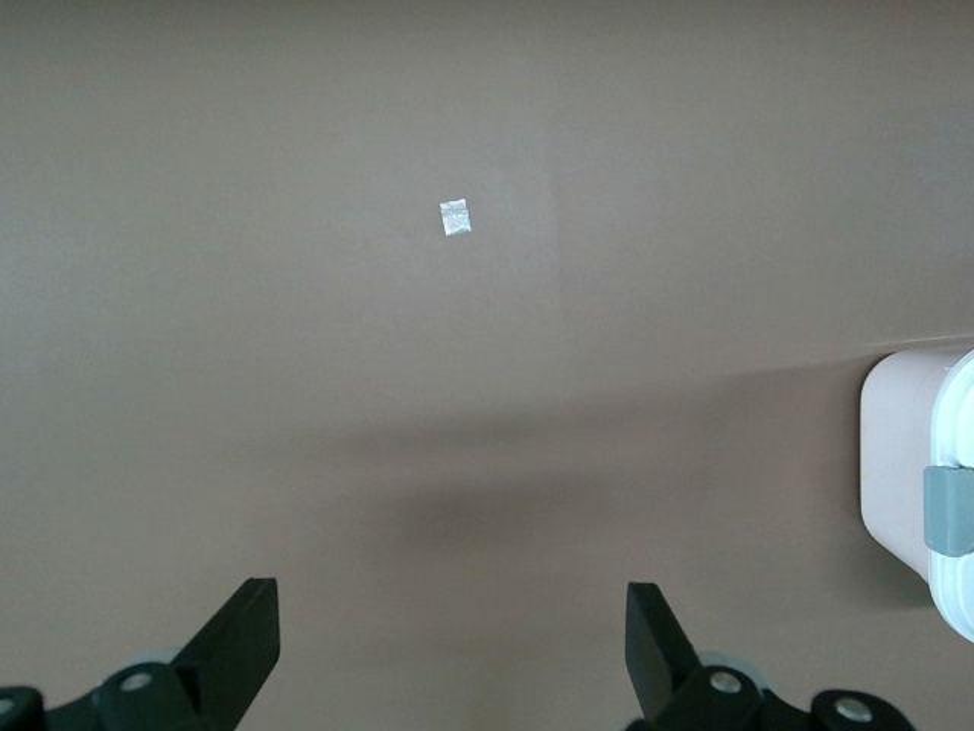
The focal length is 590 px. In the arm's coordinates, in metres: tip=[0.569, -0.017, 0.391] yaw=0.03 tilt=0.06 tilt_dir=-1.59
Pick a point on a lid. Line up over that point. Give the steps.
Lid: pixel (951, 430)
Where the gripper would land: (482, 378)
Error right in the image ≈ 0.337 m
Error up in the image ≈ -0.021 m
Image right, in the arm's axes = (cos(yaw), sin(yaw)) = (cos(0.03), sin(0.03)) = (1.000, 0.030)
Image up, in the arm's axes = (-sin(yaw), cos(yaw)) = (-0.030, 1.000)
Move = error right · image right + error up · image up = 0.337 · (1.000, 0.030) + (-0.021) · (-0.030, 1.000) = (0.338, -0.011) m
Goal = tip + move = (0.569, -0.017) + (0.338, -0.011) = (0.907, -0.028) m
Length of the move = √(0.338² + (-0.011)²) = 0.338 m
Lined up to begin with (within 0.02 m)? 0.338 ≥ 0.02, so no
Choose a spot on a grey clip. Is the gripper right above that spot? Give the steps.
Grey clip: pixel (948, 486)
Where the gripper would land: (482, 378)
Error right in the image ≈ 0.334 m
Error up in the image ≈ -0.061 m
Image right, in the arm's axes = (cos(yaw), sin(yaw)) = (cos(0.03), sin(0.03)) = (1.000, 0.030)
Image up, in the arm's axes = (-sin(yaw), cos(yaw)) = (-0.030, 1.000)
Move = error right · image right + error up · image up = 0.334 · (1.000, 0.030) + (-0.061) · (-0.030, 1.000) = (0.336, -0.051) m
Goal = tip + move = (0.569, -0.017) + (0.336, -0.051) = (0.905, -0.068) m
Length of the move = √(0.336² + (-0.051)²) = 0.340 m
Lined up (within 0.02 m)? 0.340 ≥ 0.02, so no
